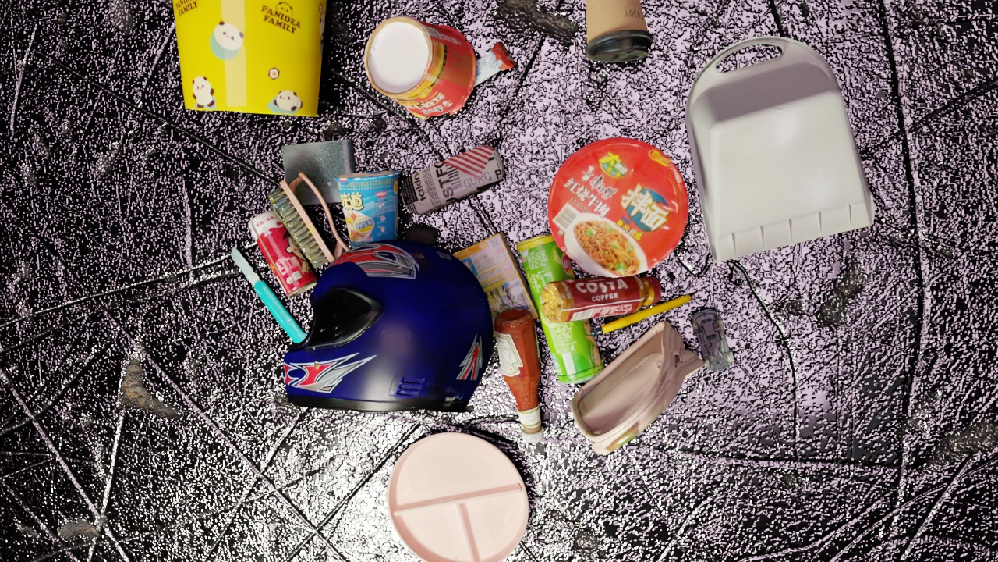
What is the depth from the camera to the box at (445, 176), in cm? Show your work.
Edges: (402, 202), (502, 159)
Physical size across the line of sight ≈ 16.2 cm
Apparent size = √((502 − 402)² + (202 − 159)²) = 109 px
Focal length ≈ 720 px
Depth = focal length × physical size / apparent size = 720 × 16.2 / 109 = 107.0 cm
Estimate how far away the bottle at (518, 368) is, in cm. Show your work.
Edges: (512, 309), (531, 443)
Physical size across the line of sight ≈ 20.1 cm
Apparent size = √((531 − 512)² + (443 − 309)²) = 135 px
Depth = focal length × physical size / apparent size = 720 × 20.1 / 135 = 107.2 cm
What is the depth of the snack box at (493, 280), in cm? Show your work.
Edges: (496, 234), (536, 318)
Physical size across the line of sight ≈ 14.1 cm
Apparent size = √((536 − 496)² + (318 − 234)²) = 93 px
Depth = focal length × physical size / apparent size = 720 × 14.1 / 93 = 109.2 cm
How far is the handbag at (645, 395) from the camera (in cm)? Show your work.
Edges: (581, 433), (684, 345)
Physical size across the line of sight ≈ 18.1 cm
Apparent size = √((684 − 581)² + (433 − 345)²) = 135 px
Depth = focal length × physical size / apparent size = 720 × 18.1 / 135 = 96.5 cm
